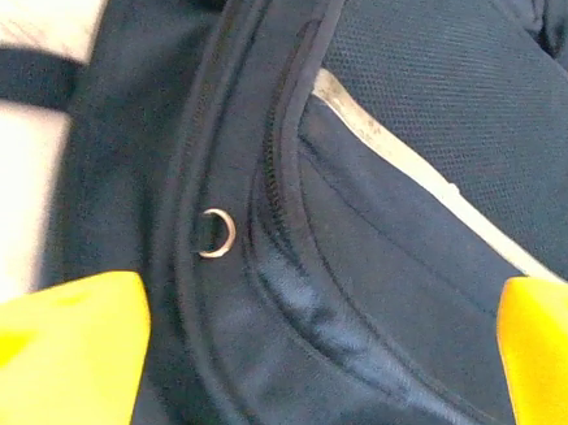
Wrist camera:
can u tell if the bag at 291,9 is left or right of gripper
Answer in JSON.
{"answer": "left"}

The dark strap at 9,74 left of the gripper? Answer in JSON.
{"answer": true}

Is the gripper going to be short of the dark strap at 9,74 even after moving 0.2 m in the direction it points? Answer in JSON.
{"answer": false}

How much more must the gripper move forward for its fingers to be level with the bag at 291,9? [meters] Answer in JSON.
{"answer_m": 0.120}

